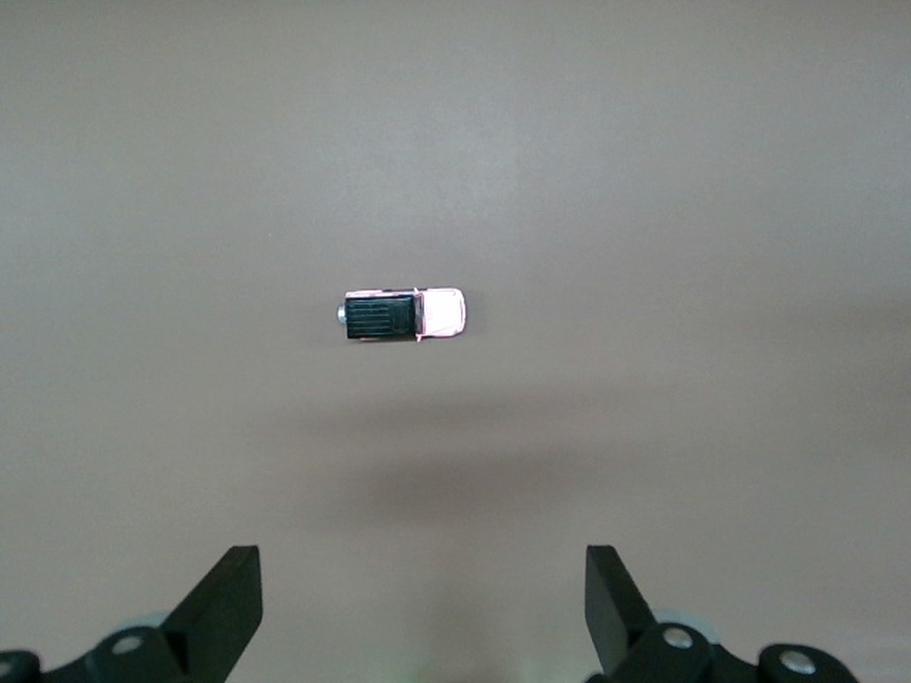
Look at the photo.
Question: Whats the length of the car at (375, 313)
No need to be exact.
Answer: 13 centimeters

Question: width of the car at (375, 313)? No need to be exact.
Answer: 5 centimeters

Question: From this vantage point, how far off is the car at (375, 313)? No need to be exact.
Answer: 56 centimeters

